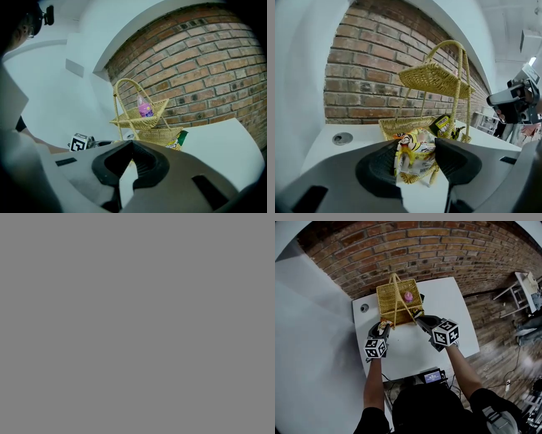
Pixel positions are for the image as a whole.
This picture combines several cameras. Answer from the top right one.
- the spot at column 434, row 42 distance from lens (cm): 42.4
- distant one of the yellow snack packet at column 413, row 157, the spot at column 468, row 61: spot at column 468, row 61
- the spot at column 476, row 104 depth from viewpoint (cm): 125.0
- camera range to the spot at column 357, row 76 (cm): 29.5
- deeper object, the spot at column 432, row 111 vs the spot at column 471, row 80: spot at column 471, row 80
- camera-to-spot at column 429, row 79 distance (cm): 12.4
- distance the yellow snack packet at column 413, row 157 to the spot at column 471, row 80 (cm): 126.4
